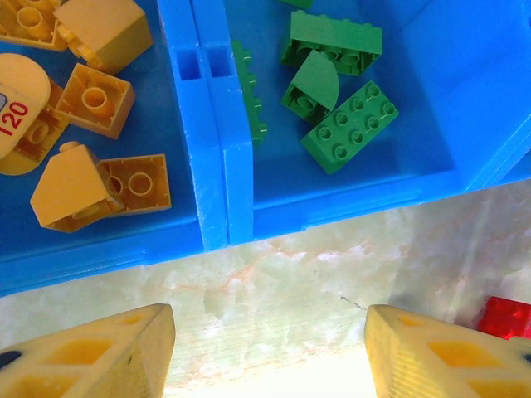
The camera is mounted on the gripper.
In image coordinates, must the red lego at column 506, row 319 move up or down to reach the blue tray at column 188, row 124? up
Relative to the red lego at column 506, row 319, how far left/right, up/down and forward/back is the green lego block at column 367, row 112, using the camera's directions? In centimeters, please. left by 10.0 cm, up by 14.4 cm and back by 0.5 cm
Would a person carrying the red lego at column 506, row 319 over to the blue tray at column 188, row 124 have to move it toward the right or the left side of the photo? left
With respect to the camera, is the blue tray at column 188, row 124 moved farther or closer when it's brought to the green lego block at column 367, row 112? farther
